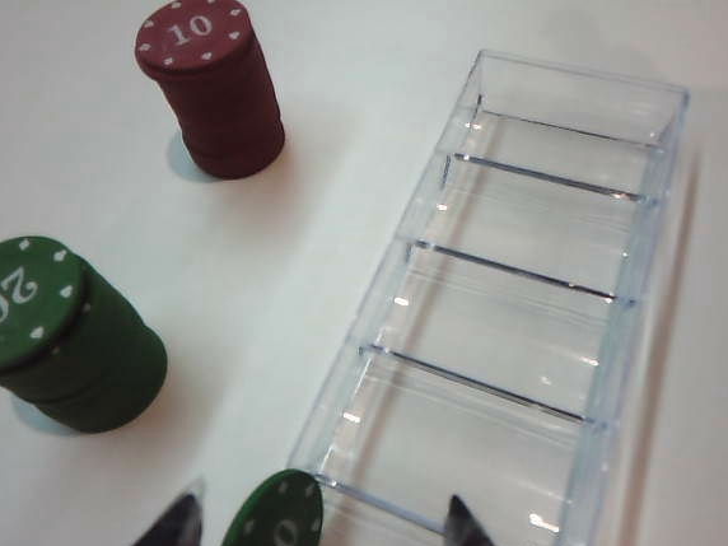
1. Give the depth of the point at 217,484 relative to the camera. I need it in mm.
171 millimetres
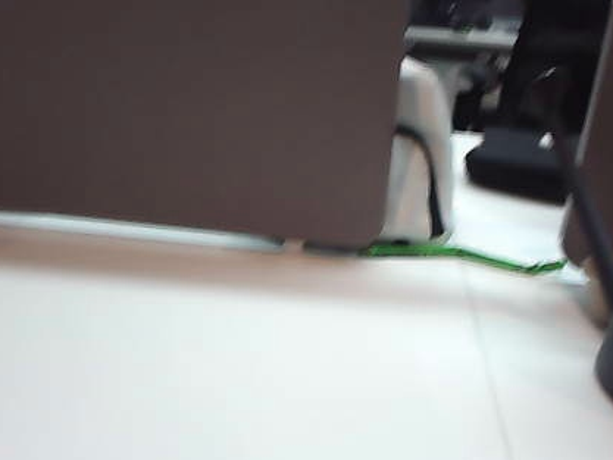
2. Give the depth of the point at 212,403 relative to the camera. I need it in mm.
515 millimetres
